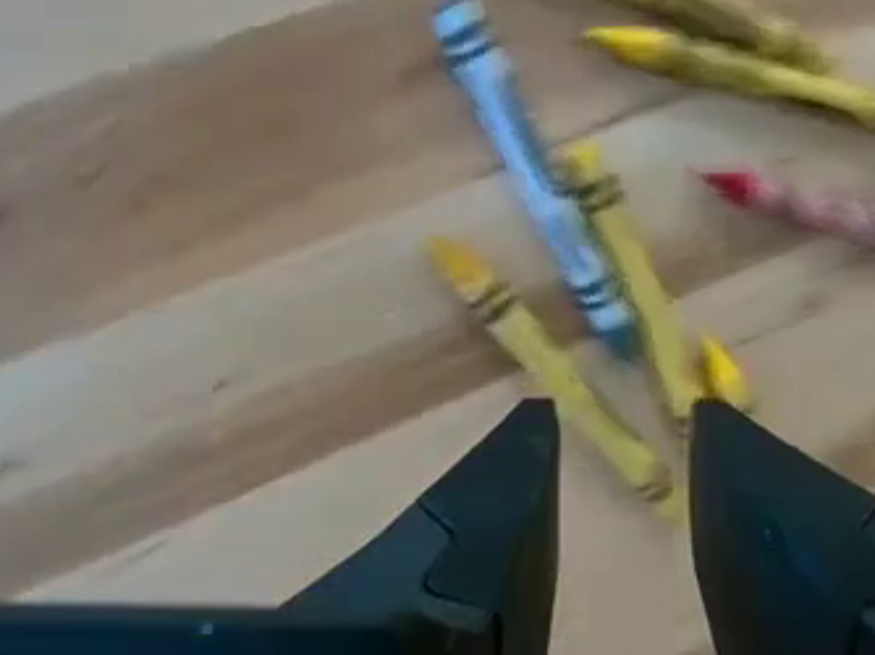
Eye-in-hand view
If the blue crayon located at 480,66 stays put and the yellow crayon located at 708,64 is nudged sideways toward it, is the yellow crayon located at 708,64 nudged right or left?
Left.
A curtain drawn across the picture starting from the left side would cover which first, the blue crayon located at 480,66 or the yellow crayon located at 708,64?
The blue crayon.
